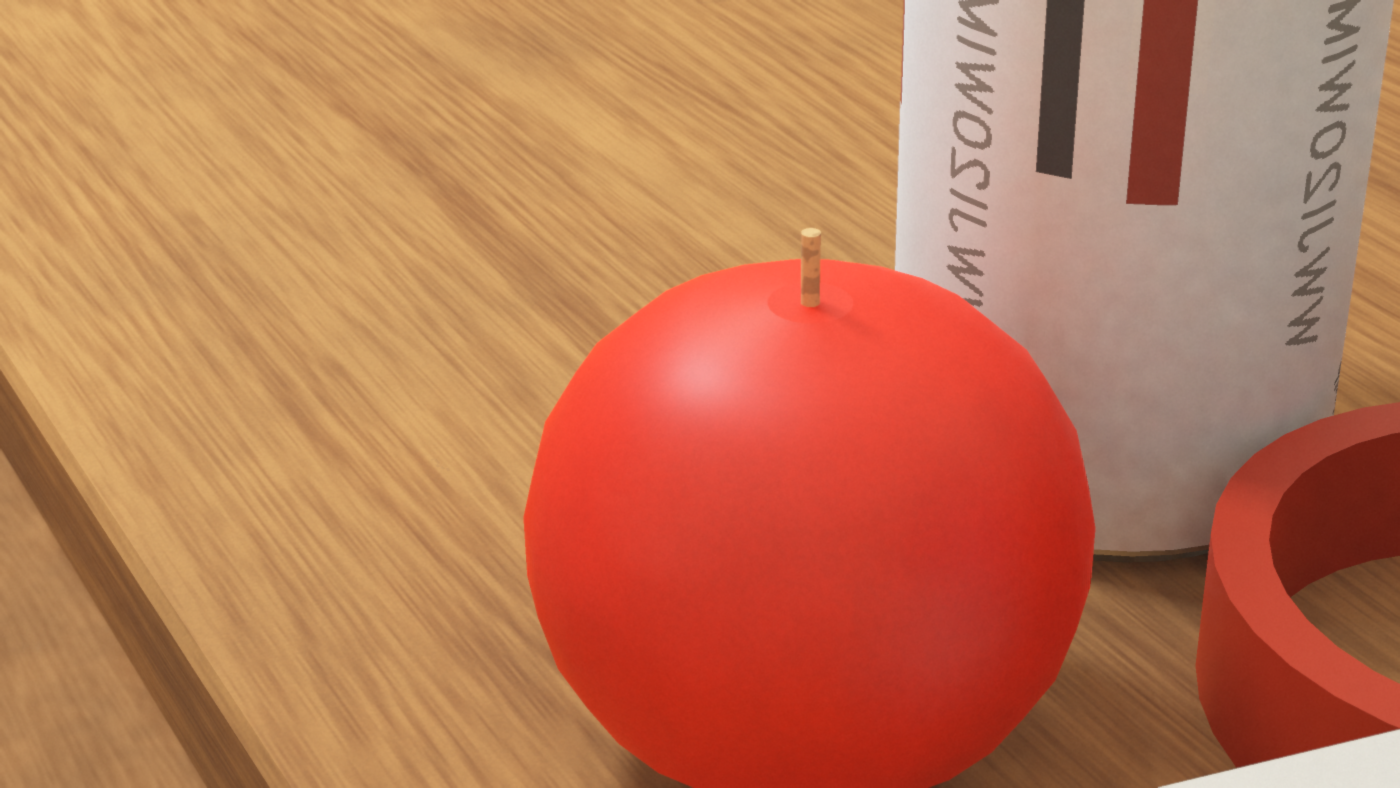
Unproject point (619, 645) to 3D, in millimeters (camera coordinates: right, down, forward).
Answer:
(-10, 32, 299)

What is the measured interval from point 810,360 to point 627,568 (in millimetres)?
35

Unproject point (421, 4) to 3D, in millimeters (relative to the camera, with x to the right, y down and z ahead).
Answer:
(-70, -98, 592)

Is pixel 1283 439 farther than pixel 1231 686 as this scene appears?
Yes

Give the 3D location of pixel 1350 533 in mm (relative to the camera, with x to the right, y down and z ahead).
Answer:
(103, 22, 374)

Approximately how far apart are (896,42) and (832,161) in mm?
68

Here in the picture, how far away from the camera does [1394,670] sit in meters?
0.35

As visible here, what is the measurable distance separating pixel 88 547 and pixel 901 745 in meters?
0.18

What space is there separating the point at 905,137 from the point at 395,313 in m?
0.13

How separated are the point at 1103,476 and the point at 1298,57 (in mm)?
72

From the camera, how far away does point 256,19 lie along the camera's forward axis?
585mm

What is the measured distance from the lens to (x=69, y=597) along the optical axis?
1760 millimetres

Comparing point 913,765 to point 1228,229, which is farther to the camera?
point 1228,229

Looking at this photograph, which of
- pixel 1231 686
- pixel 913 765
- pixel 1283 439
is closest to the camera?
pixel 913 765

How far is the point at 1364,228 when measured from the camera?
0.48 metres

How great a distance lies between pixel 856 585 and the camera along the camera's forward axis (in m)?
0.29

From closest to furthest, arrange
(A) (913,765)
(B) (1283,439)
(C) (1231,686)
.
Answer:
(A) (913,765), (C) (1231,686), (B) (1283,439)

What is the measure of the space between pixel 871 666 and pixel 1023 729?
0.06 meters

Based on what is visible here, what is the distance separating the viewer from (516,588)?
14.83 inches

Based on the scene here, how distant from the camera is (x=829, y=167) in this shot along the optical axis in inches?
20.00

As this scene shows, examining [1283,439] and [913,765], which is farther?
[1283,439]

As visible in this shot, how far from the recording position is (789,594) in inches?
11.32

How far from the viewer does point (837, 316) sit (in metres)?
0.30
